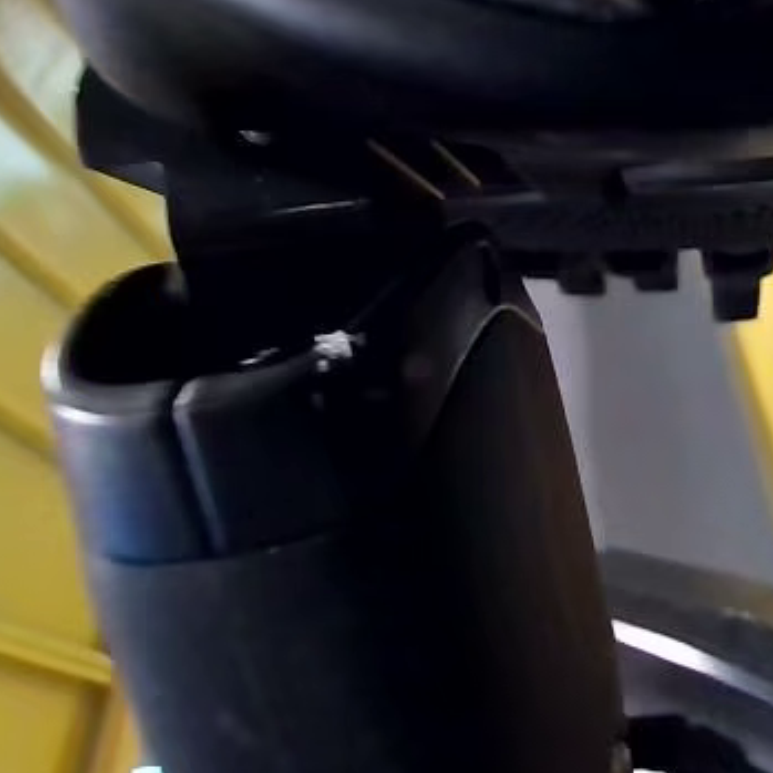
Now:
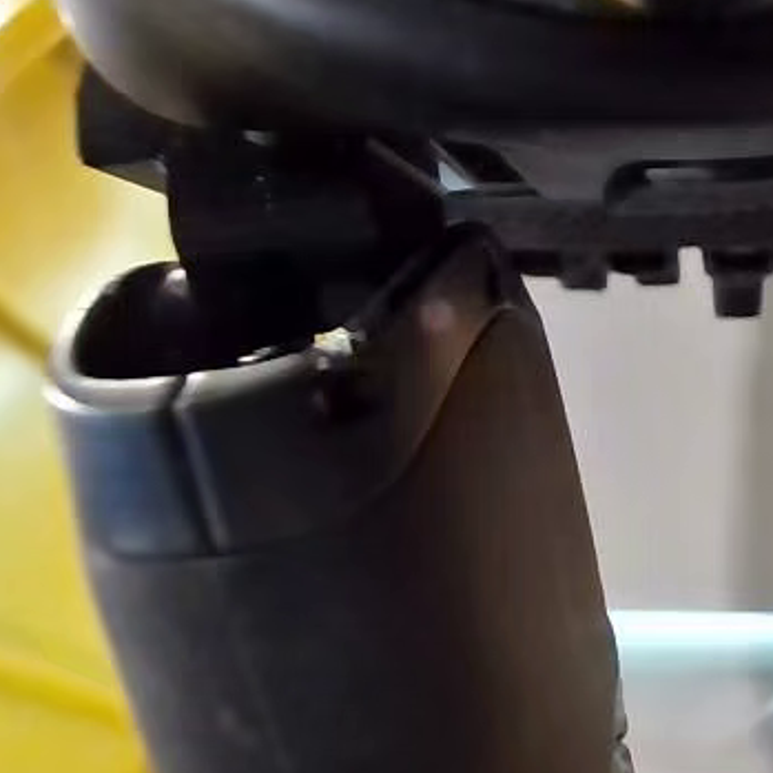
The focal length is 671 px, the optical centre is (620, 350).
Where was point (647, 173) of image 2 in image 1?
on the gripper
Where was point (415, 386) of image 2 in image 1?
on the gripper
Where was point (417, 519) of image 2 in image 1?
on the gripper
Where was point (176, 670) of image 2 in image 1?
on the gripper
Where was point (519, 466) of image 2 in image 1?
on the gripper
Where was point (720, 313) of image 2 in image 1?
on the gripper
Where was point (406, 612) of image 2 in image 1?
on the gripper
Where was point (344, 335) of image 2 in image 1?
on the gripper
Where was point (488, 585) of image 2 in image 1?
on the gripper
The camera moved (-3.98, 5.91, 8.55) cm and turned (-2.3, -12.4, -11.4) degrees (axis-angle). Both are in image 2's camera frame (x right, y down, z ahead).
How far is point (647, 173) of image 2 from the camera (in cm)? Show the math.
Match in image 1: it moves with the camera, so can't triangulate
Depth ≈ 6.5 cm
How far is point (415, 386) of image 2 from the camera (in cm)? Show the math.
Match in image 1: it moves with the camera, so can't triangulate
Depth ≈ 6.2 cm
